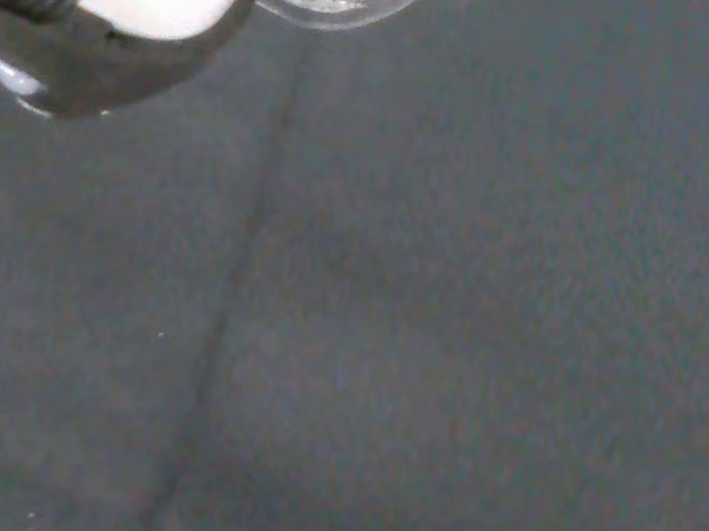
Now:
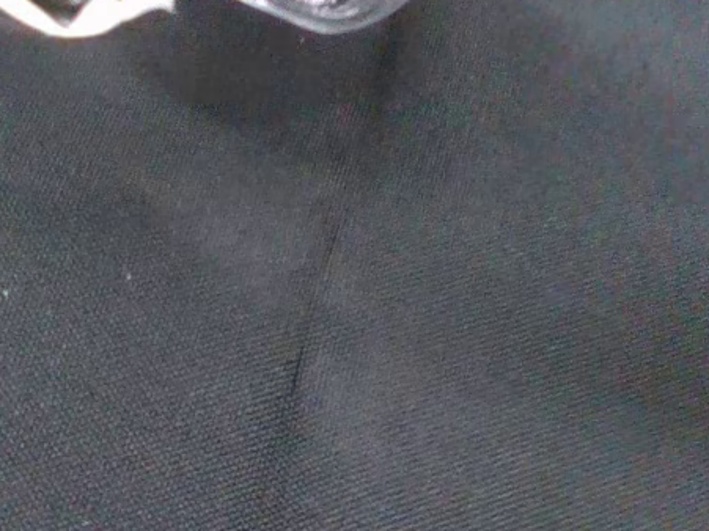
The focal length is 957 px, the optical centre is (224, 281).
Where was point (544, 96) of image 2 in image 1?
[315, 381]
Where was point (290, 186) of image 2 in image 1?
[141, 443]
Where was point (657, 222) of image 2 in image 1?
[382, 474]
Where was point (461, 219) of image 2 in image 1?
[254, 470]
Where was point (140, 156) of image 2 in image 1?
[39, 420]
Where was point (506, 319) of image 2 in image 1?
out of view
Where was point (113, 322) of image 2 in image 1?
out of view
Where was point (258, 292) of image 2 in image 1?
[114, 523]
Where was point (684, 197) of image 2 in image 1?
[401, 457]
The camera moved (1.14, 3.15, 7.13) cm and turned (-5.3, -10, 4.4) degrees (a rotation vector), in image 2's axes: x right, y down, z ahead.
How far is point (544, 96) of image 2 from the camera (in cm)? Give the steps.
Match in image 1: (315, 381)
Lens distortion: small
With the camera's turn undone = (315, 381) rotated by (5.3, 10, -4.4) degrees = (491, 280)
Disparity in y = 280 - 96 = 184 px
Pixels from centre = 280 - 281 = -1 px
Depth = (focal length * move down - pixels from centre * move ahead) / disparity = (957 * 3.15 - (-1) * 7.13) / 184 = (3014.55 - (-7.13)) / 184 = 3021.68 / 184 = 16.4 cm
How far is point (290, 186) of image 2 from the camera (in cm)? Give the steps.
Match in image 1: (141, 443)
Lens distortion: small
With the camera's turn undone = (141, 443) rotated by (5.3, 10, -4.4) degrees = (318, 353)
Disparity in y = 353 - 186 = 167 px
Pixels from centre = 353 - 281 = 72 px
Depth = (focal length * move down - pixels from centre * move ahead) / disparity = (957 * 3.15 - 72 * 7.13) / 167 = (3014.55 - 513.36) / 167 = 2501.19 / 167 = 15.0 cm
